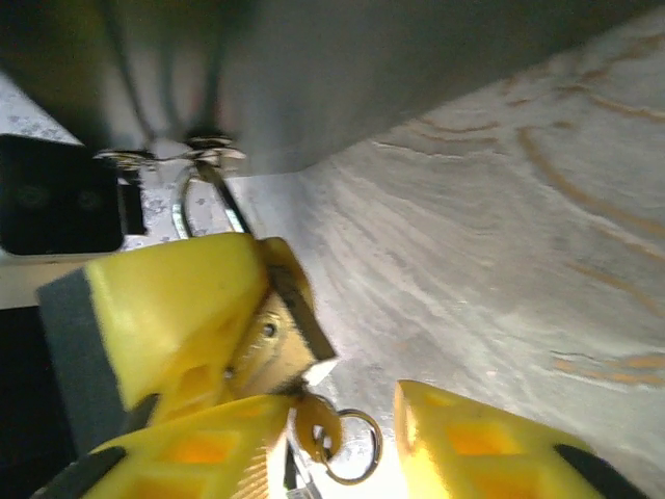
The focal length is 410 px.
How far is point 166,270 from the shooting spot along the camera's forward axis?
0.087 metres

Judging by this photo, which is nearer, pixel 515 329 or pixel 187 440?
pixel 187 440

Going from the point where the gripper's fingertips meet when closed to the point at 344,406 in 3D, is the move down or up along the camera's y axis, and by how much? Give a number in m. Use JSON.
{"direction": "down", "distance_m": 0.048}

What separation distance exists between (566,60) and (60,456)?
0.157m

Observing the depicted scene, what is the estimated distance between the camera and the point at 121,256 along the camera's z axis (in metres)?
0.090

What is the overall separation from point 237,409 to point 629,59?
9.1cm

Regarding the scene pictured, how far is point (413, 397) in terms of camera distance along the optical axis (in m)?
0.082

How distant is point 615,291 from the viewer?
7.2 centimetres

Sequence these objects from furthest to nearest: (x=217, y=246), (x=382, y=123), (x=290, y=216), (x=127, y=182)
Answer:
(x=290, y=216), (x=127, y=182), (x=382, y=123), (x=217, y=246)

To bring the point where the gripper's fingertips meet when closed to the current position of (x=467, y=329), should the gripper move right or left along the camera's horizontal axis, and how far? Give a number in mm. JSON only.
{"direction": "right", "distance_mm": 36}

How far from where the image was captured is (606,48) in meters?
0.068

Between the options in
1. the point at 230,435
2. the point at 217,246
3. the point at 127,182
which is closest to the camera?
the point at 230,435

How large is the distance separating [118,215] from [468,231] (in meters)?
0.134

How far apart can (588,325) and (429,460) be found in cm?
4.0

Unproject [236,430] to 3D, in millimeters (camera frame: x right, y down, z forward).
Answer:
(-17, 31, 69)

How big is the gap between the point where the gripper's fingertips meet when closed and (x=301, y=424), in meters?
0.010

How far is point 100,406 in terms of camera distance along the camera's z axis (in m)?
0.089

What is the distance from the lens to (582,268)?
0.253 feet

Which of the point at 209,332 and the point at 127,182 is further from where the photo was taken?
the point at 127,182

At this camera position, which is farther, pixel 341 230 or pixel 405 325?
pixel 341 230

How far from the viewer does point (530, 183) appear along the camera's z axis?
8.5cm

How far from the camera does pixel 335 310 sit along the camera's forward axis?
0.206 meters

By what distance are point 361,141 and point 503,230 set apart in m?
0.075

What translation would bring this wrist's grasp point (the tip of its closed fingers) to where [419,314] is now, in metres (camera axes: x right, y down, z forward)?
(0.027, -0.014, 0.040)

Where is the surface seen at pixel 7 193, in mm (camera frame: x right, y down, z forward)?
(-107, -18, 131)

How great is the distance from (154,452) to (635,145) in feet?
0.304

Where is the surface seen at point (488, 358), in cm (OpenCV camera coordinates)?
(4.0, 2.8, 10.5)
